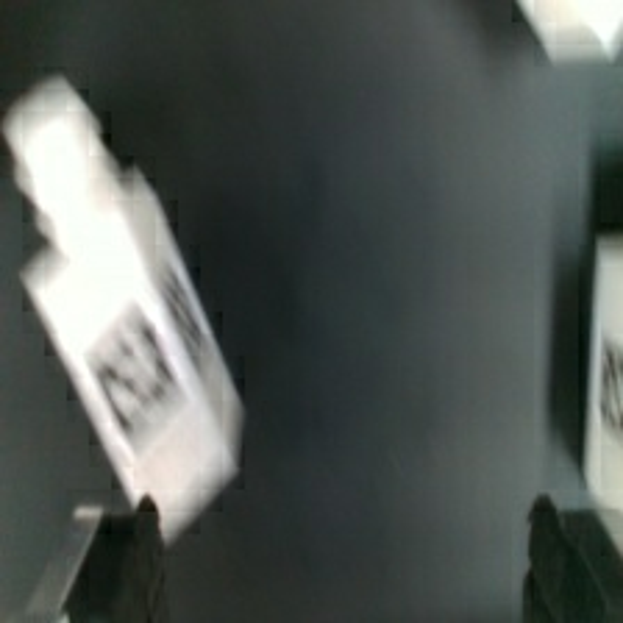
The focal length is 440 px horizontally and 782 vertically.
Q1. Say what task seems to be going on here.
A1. The gripper seems to be moving over white marked objects, perhaps to pick one up.

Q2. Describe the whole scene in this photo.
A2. A blurry white bottle-shaped object with dark square patterned markings lies tilted on a dark grey surface at the left. Parts of other white objects show at the right edge and in the top right corner. Dark gripper fingers poke in at the two bottom corners.

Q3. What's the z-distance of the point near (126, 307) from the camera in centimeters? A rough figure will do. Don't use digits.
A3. fourteen centimetres

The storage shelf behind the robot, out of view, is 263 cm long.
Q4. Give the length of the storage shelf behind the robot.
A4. The storage shelf is 263 cm long.

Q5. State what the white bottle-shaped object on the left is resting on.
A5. It appears to be lying on a dark grey surface.

